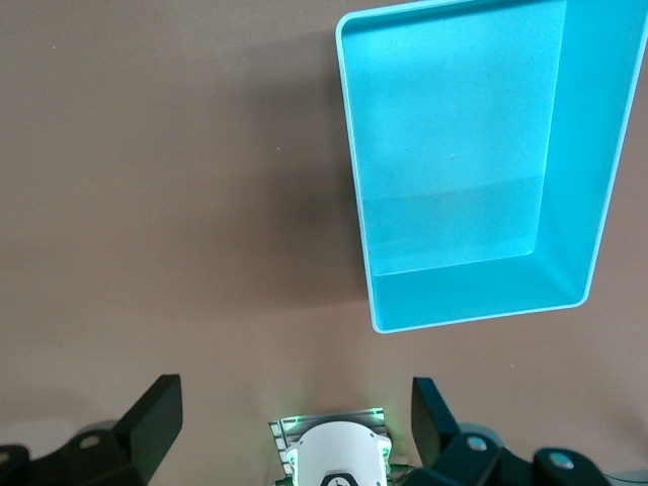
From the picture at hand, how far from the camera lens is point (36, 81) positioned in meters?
0.40

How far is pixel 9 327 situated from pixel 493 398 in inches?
29.67

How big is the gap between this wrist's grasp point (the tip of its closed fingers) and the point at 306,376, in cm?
47.7

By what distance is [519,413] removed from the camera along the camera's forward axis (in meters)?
0.68

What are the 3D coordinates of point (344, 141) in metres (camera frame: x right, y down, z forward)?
(0.020, -0.115, 0.437)

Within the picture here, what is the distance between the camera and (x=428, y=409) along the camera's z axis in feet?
0.41

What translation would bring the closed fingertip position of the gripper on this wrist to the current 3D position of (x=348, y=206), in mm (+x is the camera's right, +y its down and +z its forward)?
(38, -107, 312)

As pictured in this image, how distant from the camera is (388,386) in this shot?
2.081 ft

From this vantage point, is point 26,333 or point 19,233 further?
point 26,333

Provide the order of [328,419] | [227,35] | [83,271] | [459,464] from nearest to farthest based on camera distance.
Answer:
1. [459,464]
2. [227,35]
3. [83,271]
4. [328,419]

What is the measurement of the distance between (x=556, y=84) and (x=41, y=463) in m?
0.50

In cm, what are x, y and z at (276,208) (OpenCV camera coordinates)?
(-6.0, -4.4, 47.4)

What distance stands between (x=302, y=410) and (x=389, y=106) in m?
0.50

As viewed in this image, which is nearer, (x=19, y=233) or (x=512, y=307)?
(x=512, y=307)

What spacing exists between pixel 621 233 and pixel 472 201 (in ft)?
0.70

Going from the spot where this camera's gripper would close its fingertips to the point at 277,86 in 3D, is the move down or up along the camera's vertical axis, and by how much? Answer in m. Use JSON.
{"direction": "up", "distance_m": 0.224}

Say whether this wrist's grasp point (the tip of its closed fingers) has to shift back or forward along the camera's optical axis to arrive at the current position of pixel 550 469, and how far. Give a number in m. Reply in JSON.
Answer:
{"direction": "back", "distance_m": 0.070}

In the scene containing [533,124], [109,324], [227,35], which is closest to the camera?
[227,35]

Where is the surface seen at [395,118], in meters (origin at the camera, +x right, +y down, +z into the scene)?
(0.075, -0.137, 0.425)

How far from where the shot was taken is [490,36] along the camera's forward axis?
1.269 ft

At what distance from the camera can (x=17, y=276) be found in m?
0.51

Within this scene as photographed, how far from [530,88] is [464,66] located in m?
0.08

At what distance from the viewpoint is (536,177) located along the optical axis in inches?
18.24

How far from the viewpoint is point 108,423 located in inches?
25.63

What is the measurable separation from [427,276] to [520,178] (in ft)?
0.54

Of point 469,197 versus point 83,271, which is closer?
point 469,197

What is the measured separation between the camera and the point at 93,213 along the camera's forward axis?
1.538 ft
